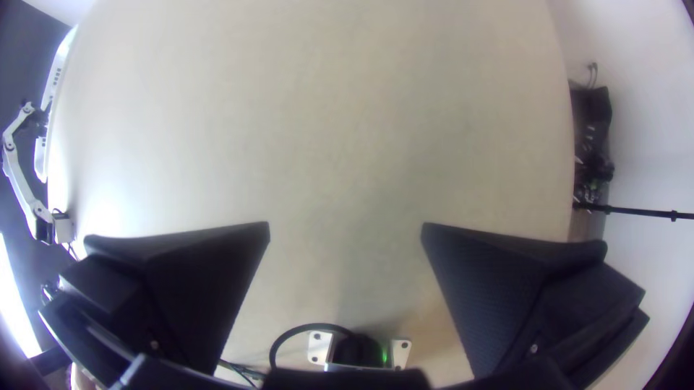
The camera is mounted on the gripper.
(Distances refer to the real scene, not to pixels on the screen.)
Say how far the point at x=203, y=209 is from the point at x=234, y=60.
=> about 18.1 cm
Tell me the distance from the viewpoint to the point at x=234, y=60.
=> about 25.8 cm
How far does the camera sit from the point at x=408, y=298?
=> about 22.9 cm
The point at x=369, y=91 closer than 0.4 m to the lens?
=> yes
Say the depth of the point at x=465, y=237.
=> about 7.3 cm
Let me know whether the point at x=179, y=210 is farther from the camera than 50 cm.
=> no
